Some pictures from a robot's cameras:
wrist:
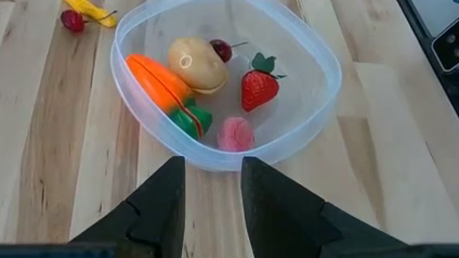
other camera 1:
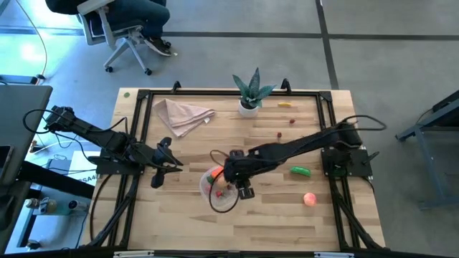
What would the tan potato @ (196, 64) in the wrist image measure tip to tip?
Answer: 0.059 m
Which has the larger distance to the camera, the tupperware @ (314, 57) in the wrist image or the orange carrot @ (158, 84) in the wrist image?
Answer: the tupperware
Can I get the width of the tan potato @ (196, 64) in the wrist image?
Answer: 0.039 m
